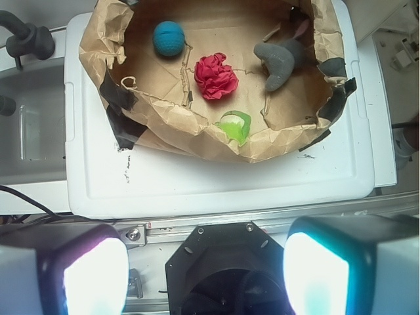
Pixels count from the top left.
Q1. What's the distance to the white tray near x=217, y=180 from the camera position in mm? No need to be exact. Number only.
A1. 279

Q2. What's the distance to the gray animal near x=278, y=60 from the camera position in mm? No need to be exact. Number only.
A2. 249

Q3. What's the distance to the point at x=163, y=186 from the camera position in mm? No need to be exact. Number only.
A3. 281

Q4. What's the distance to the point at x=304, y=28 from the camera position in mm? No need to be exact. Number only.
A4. 251

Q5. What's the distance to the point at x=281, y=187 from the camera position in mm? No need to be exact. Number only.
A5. 276

